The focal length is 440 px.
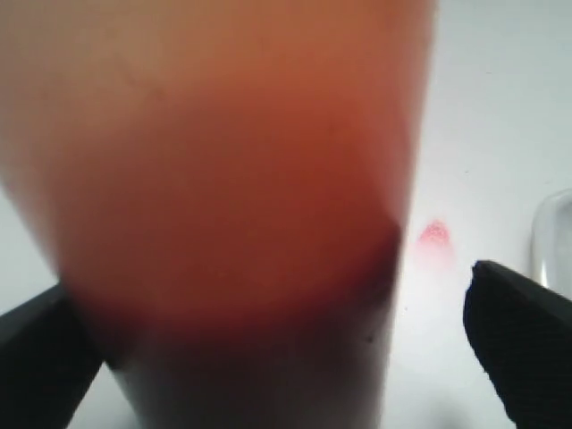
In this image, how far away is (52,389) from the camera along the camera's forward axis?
8.2 centimetres

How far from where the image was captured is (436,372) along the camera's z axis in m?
0.14

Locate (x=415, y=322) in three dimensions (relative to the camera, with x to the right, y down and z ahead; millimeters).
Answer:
(47, 45, 158)

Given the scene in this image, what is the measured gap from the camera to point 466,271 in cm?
17.4

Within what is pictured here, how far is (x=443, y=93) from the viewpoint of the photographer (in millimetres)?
288

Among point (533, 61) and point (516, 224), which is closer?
point (516, 224)

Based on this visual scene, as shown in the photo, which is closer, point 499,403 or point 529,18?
point 499,403

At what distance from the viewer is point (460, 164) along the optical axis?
22.9cm

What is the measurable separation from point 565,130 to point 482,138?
0.153 ft

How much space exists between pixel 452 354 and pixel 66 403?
0.12m

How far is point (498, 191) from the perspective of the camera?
0.21 metres

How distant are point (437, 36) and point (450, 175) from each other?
185 mm

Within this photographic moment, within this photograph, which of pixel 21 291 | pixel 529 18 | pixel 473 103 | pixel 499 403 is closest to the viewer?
pixel 499 403

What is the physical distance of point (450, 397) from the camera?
13.7 centimetres

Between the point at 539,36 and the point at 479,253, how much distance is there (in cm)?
24.8

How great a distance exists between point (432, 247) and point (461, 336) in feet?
0.14

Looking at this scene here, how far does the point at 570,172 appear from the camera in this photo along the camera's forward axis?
21.8cm

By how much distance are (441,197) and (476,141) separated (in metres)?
0.06

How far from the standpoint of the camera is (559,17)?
369 millimetres

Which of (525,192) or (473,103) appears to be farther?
(473,103)

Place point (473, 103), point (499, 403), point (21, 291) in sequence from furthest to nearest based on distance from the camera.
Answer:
1. point (473, 103)
2. point (21, 291)
3. point (499, 403)

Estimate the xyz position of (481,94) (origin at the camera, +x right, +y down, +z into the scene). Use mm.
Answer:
(126, -64, 283)

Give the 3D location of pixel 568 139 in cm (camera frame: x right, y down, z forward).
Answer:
(15.3, -2.9, 23.9)
